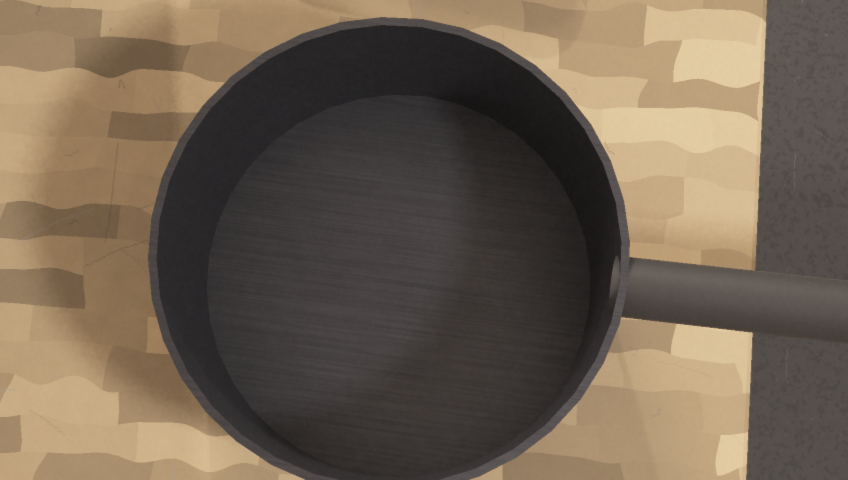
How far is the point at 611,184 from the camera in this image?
51.7cm

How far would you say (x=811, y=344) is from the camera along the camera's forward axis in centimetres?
121.3

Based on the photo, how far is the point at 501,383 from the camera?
59.8 centimetres

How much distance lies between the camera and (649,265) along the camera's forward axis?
0.514 m

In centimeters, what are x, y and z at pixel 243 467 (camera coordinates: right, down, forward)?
(-7.4, 9.3, 59.9)

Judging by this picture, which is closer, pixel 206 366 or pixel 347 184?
pixel 206 366

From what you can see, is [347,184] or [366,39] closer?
[366,39]

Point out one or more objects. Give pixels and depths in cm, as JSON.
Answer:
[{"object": "pot", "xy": [414, 257], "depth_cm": 60.6}]

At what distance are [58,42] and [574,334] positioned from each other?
0.829 ft

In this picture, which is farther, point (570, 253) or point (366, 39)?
point (570, 253)

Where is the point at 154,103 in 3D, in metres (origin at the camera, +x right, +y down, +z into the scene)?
(-0.115, -0.058, 0.623)

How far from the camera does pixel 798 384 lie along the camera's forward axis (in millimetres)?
1208

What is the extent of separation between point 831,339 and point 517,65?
0.479 ft

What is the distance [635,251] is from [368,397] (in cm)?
12.6

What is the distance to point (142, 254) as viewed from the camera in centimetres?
61.3

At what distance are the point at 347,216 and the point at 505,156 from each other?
2.78 inches

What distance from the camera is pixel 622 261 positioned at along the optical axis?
0.513m

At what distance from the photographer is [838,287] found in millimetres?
499
